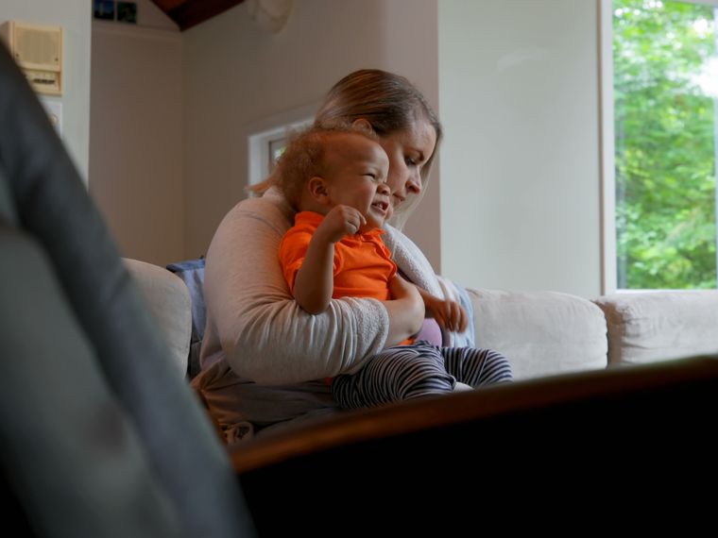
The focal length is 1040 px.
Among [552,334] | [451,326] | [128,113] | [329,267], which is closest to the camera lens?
[329,267]

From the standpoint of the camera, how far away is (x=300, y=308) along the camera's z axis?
1371 mm

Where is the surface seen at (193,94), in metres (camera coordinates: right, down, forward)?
(-1.26, -1.32, 7.89)

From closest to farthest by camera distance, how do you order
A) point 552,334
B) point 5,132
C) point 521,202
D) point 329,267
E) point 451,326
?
point 5,132, point 329,267, point 451,326, point 552,334, point 521,202

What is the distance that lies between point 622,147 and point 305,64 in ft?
6.55

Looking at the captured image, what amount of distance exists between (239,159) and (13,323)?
6791mm

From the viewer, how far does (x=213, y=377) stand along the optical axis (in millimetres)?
1587

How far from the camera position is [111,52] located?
788 cm

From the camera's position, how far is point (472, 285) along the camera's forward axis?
479 centimetres

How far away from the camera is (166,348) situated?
1.18 ft

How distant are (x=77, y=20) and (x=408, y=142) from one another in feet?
10.2

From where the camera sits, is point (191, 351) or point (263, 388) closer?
point (263, 388)

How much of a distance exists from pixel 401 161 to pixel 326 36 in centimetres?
439

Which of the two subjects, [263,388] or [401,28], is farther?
[401,28]

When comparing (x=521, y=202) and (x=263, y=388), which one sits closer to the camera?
(x=263, y=388)

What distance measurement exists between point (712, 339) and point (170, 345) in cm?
170

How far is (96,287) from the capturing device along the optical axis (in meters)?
0.34

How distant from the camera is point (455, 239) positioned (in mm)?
4816

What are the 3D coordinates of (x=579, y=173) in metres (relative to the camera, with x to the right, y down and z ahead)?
(1.07, -0.46, 5.07)

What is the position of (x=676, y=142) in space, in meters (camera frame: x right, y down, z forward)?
(1.64, -0.65, 5.41)

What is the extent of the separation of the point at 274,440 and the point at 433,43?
4582 millimetres

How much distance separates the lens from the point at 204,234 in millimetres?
7629

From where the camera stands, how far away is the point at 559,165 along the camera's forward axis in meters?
5.05
